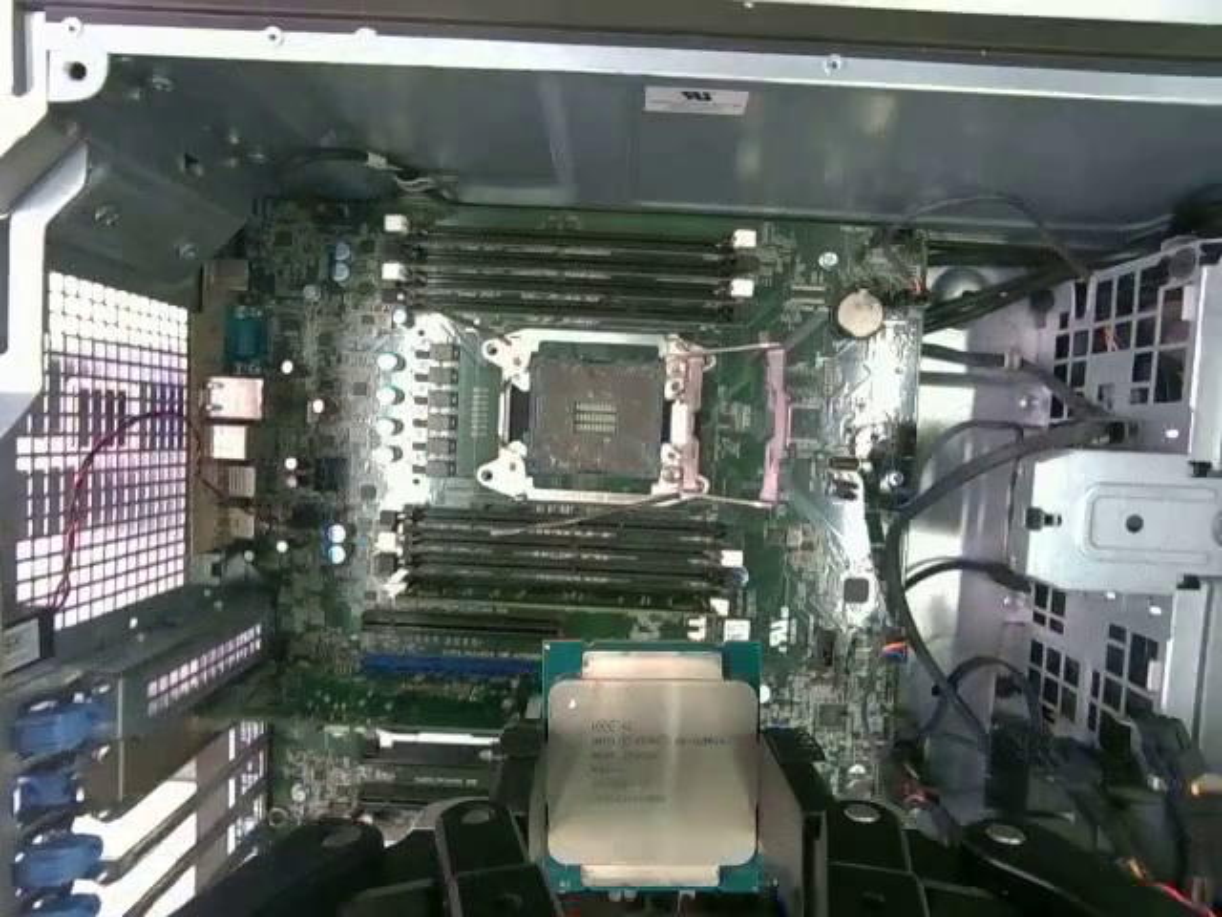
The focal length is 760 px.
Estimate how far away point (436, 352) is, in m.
0.333
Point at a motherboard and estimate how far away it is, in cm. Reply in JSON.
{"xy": [506, 428], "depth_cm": 33.9}
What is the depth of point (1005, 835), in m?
0.102
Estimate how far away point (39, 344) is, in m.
0.204
